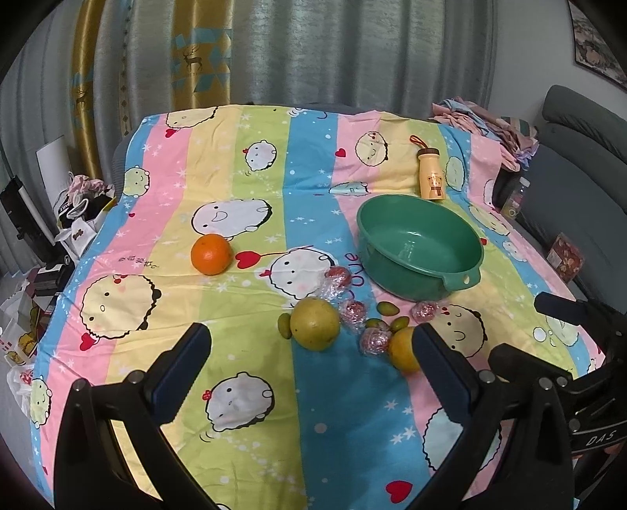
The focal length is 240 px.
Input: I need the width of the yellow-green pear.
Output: 5.6 cm
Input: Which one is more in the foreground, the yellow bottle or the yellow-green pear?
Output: the yellow-green pear
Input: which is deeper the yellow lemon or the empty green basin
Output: the empty green basin
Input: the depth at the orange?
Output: 32.4 cm
